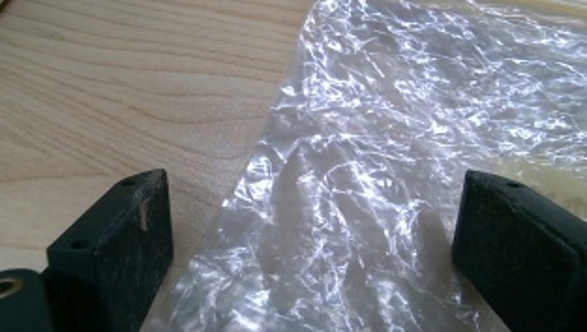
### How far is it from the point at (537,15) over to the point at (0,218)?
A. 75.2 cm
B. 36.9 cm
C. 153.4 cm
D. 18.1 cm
D

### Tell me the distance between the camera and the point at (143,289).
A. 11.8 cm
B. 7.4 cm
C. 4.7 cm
B

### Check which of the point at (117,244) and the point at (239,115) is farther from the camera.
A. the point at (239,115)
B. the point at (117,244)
A

